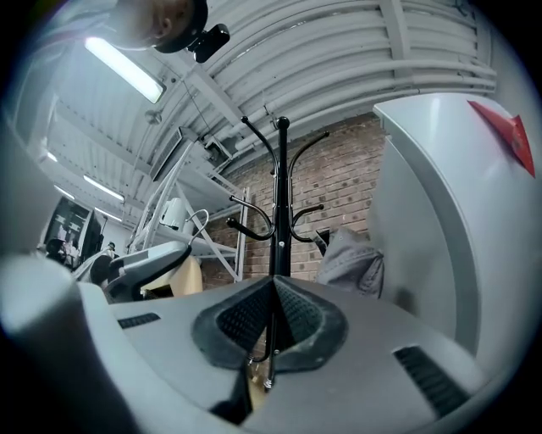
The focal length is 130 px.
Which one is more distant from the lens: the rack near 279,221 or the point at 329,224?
The point at 329,224
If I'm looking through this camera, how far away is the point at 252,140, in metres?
~1.178 metres
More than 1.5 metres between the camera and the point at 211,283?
No
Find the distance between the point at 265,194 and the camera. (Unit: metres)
~1.118 metres
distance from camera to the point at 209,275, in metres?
~1.083 metres
